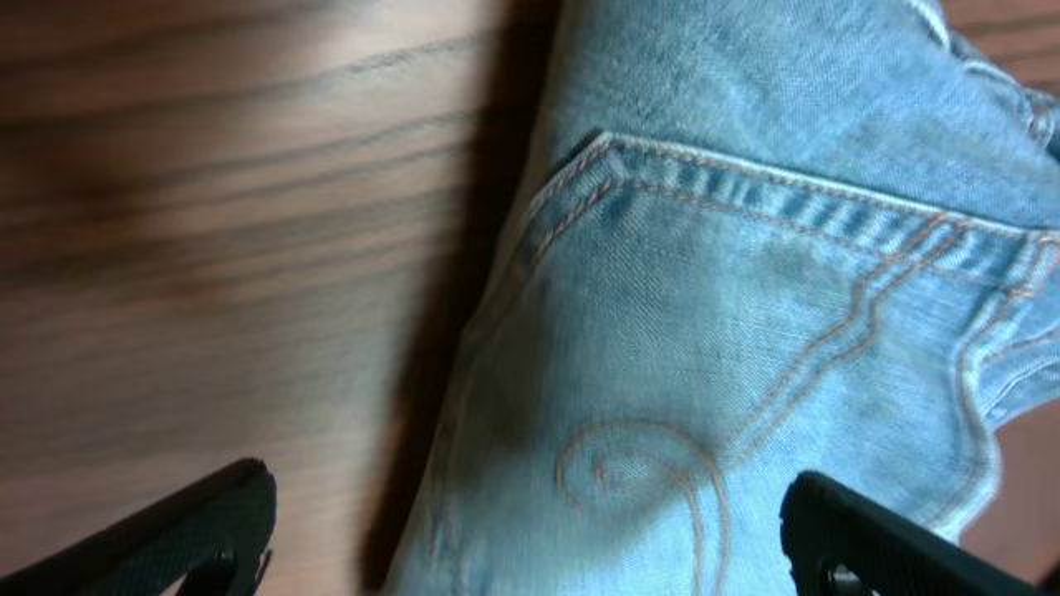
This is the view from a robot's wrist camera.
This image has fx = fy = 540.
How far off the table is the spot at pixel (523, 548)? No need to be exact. It's 17 millimetres up.
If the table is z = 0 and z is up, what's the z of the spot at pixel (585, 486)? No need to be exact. Its height is 17 millimetres.
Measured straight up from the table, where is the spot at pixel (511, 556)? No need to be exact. Its height is 16 millimetres.
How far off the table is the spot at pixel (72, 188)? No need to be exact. Its height is 0 millimetres.
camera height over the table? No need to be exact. The camera is at 116 millimetres.
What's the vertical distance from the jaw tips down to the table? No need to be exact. The drop is 53 millimetres.
